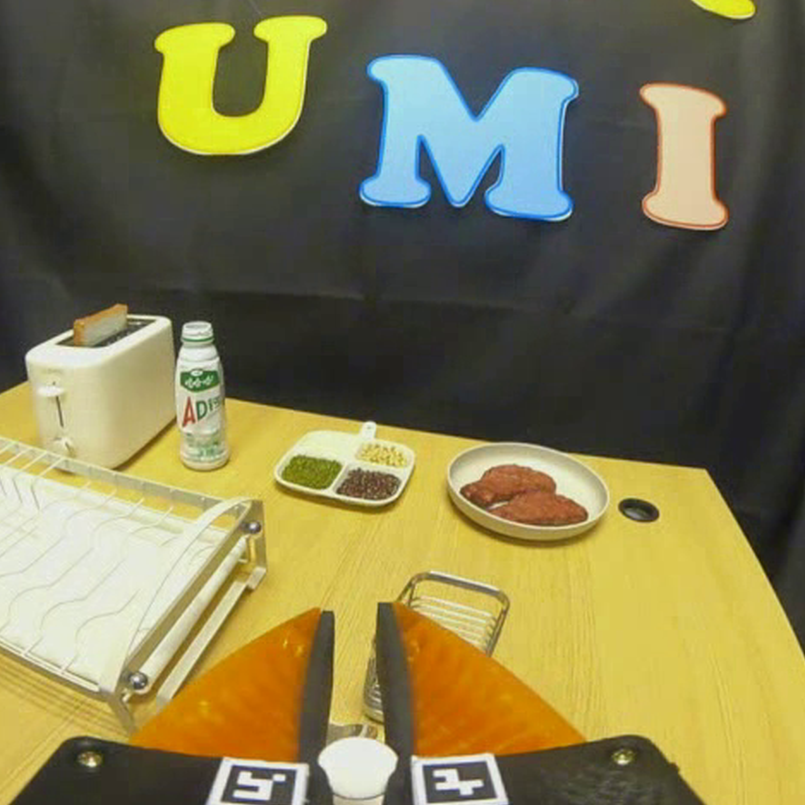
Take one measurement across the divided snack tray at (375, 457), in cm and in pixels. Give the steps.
Actual size ≈ 15.2 cm
Opposite edges: (291, 448), (408, 475)
Size in pixels = √((408 − 291)² + (475 − 448)²) = 120 px
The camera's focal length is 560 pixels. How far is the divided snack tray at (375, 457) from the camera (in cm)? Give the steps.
Depth = focal length × actual size / size in pixels = 560 × 15.2 / 120 = 70.9 cm
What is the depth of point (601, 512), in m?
0.553
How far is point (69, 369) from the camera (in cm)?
56.0
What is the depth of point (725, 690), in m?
0.318
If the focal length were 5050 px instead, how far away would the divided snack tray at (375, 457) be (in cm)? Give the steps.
Depth = focal length × actual size / size in pixels = 5050 × 15.2 / 120 = 639.7 cm
